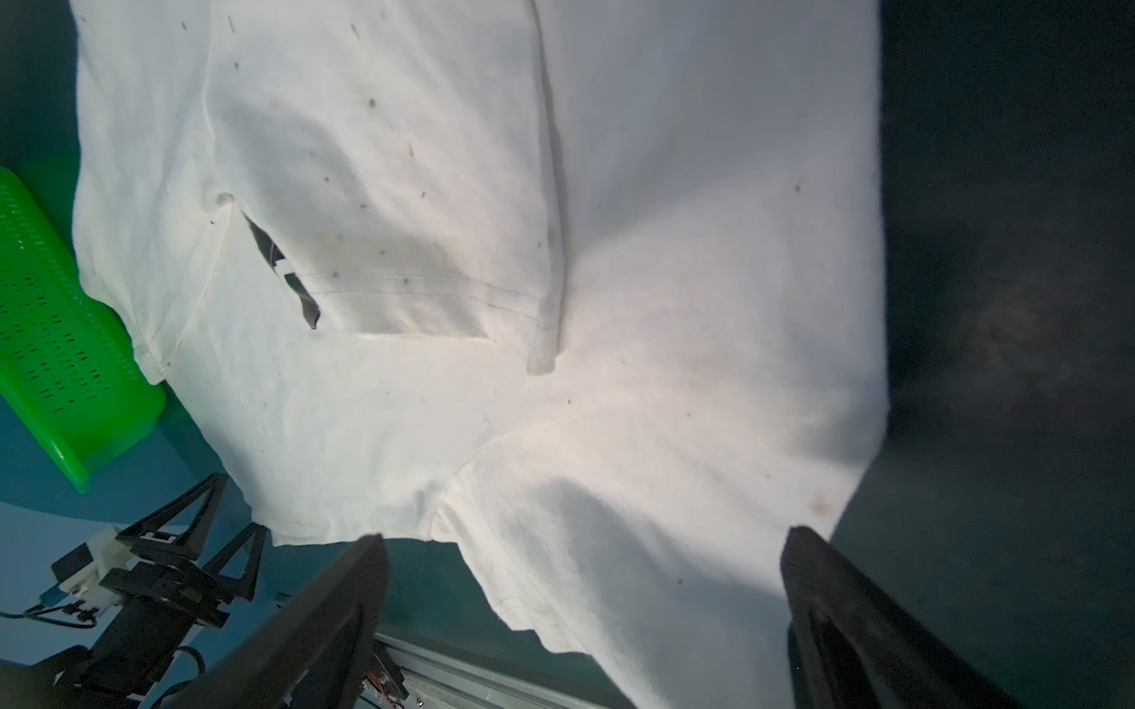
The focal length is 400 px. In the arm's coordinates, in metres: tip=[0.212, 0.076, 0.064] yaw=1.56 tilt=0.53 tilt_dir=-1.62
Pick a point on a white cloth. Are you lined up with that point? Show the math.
White cloth: at (620, 481)
Where the gripper would land: (642, 431)
Gap right in the image ≈ -0.007 m
Gap up in the image ≈ -0.025 m
Image right, in the arm's axes = (cos(yaw), sin(yaw)) = (cos(1.56), sin(1.56)) = (0.011, 1.000)
Image up, in the arm's axes = (-sin(yaw), cos(yaw)) = (-1.000, 0.011)
Move = gap right × image right + gap up × image up = -0.007 × (0.011, 1.000) + (-0.025) × (-1.000, 0.011) = (0.025, -0.007) m
Goal = tip + move = (0.212, 0.076) + (0.025, -0.007) = (0.237, 0.069) m
Distance to move = √(0.025² + (-0.007)²) = 0.026 m
Lined up (within 0.02 m)? 0.026 ≥ 0.02, so no
